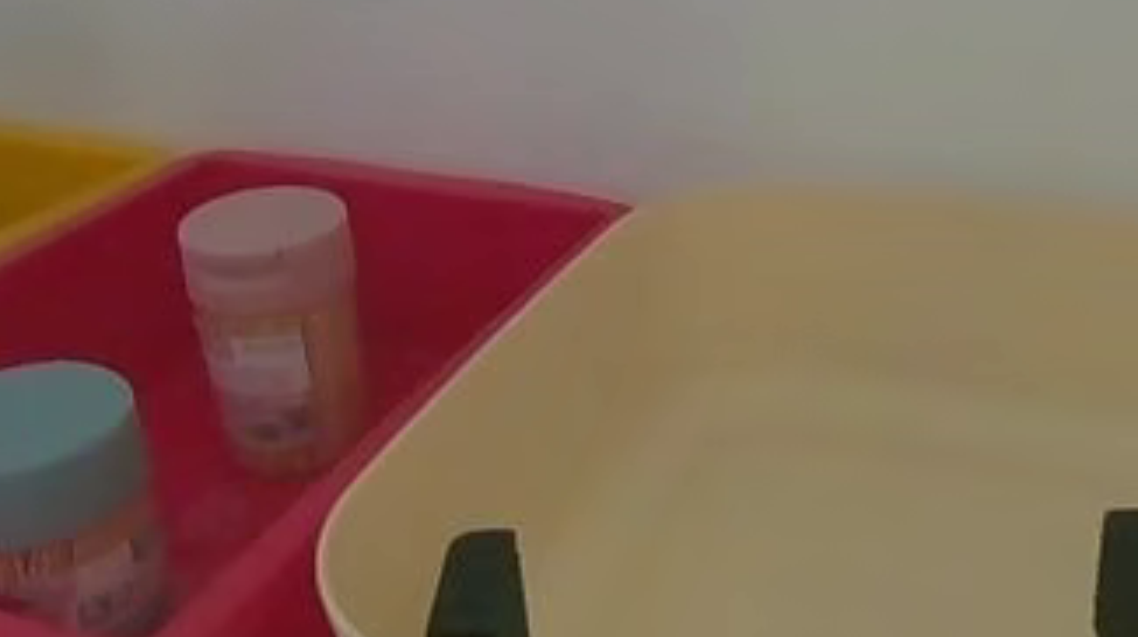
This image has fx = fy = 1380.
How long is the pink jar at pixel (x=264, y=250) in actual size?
89 mm
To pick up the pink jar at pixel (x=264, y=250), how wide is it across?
45 mm
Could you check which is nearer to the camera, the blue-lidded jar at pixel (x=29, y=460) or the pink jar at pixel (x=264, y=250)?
the blue-lidded jar
